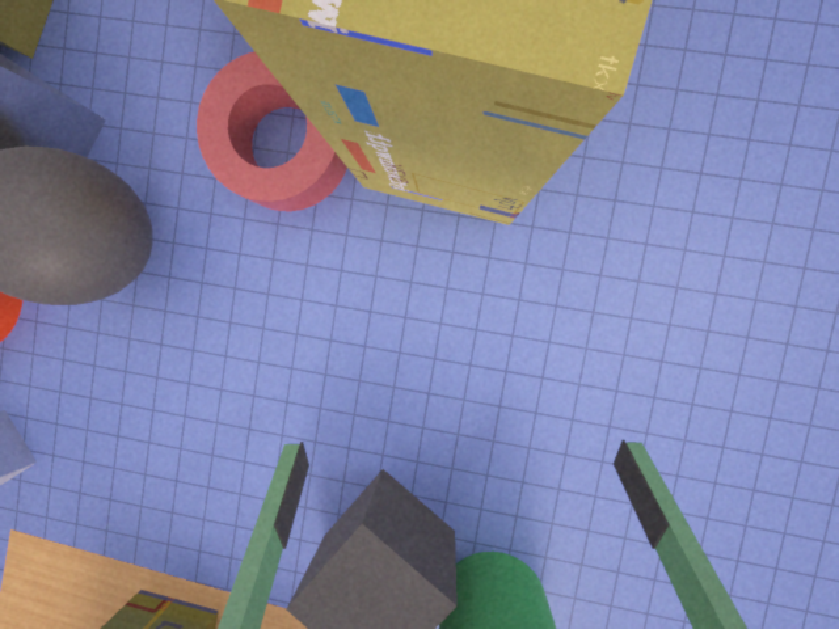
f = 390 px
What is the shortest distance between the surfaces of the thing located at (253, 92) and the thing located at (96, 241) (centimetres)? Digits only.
3.0
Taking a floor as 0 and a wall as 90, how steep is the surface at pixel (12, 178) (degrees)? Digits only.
34
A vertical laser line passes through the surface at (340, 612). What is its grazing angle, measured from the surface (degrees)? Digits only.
90
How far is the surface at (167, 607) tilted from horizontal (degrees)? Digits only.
90
